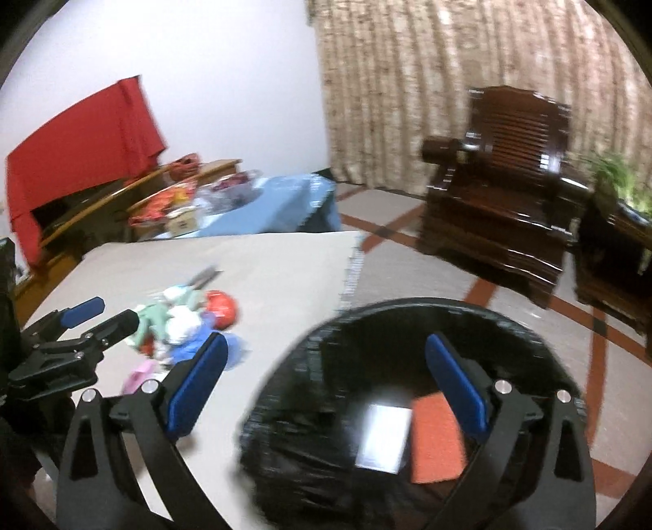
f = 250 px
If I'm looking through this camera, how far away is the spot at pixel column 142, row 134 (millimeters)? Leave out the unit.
1022

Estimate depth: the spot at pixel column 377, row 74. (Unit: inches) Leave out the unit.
65.0

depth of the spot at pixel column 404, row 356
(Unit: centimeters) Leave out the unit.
32.2

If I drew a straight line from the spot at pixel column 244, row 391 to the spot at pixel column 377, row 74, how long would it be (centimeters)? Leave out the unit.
234.9

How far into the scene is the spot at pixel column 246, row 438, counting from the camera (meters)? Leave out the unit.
0.180

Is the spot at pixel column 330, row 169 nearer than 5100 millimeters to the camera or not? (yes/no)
yes

